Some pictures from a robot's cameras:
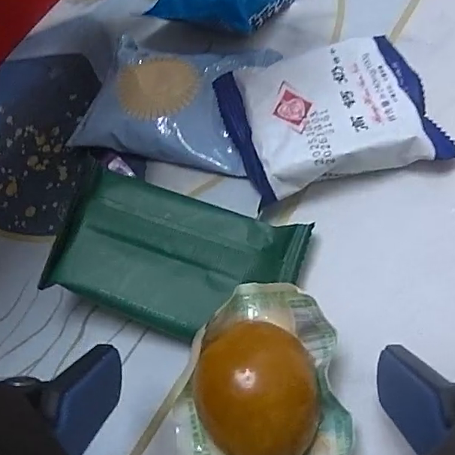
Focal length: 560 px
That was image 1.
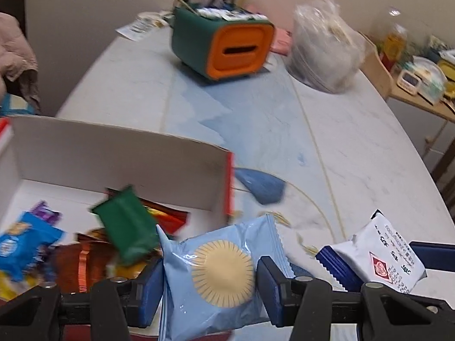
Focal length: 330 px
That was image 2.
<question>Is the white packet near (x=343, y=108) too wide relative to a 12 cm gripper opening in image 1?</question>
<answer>Nope</answer>
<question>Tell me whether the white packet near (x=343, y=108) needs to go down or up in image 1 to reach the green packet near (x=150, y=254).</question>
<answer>Down</answer>
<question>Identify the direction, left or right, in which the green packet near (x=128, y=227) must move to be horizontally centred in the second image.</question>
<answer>Right</answer>
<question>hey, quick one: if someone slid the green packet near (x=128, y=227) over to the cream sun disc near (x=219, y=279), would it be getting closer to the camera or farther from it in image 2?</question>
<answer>Closer</answer>
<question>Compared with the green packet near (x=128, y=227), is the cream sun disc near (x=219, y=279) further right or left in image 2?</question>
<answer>Right</answer>
